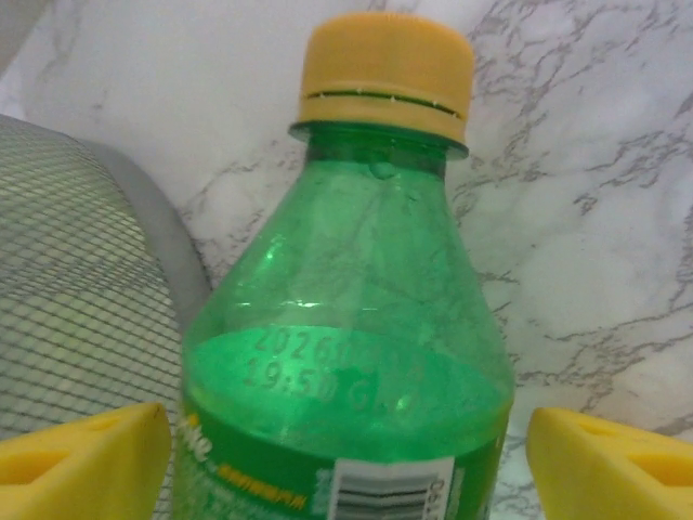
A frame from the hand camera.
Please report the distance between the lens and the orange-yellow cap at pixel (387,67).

Somewhere near 6.4 centimetres.

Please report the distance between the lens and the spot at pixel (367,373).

Somewhere near 5.7 centimetres.

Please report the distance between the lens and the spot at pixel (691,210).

Somewhere near 8.0 centimetres.

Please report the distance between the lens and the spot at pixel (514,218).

Somewhere near 9.6 centimetres.

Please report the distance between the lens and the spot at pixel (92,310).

Somewhere near 11.5 centimetres.

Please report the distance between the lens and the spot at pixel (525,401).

Somewhere near 9.7 centimetres.

